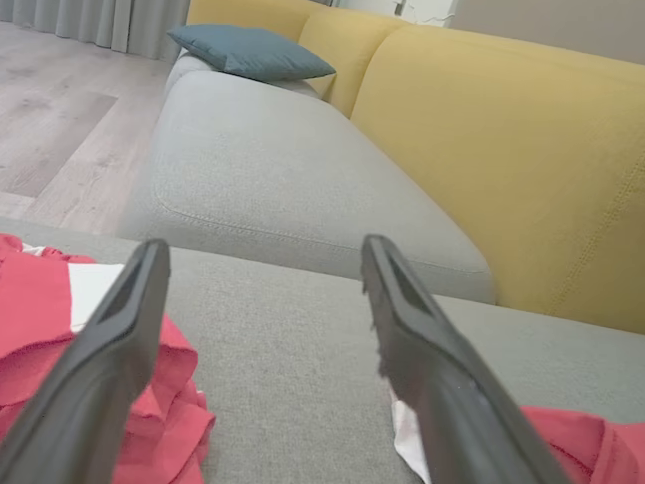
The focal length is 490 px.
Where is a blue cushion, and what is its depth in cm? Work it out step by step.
Position in the image: (251, 50)
Endpoints: (168, 32), (335, 73)
Apparent size = √((335 − 168)² + (73 − 32)²) = 172 px
True size ≈ 65.1 cm
Distance = focal length × true size / apparent size = 490 × 65.1 / 172 = 185.5 cm
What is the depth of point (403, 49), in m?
1.40
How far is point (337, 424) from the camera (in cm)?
30.2
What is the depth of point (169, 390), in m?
0.26
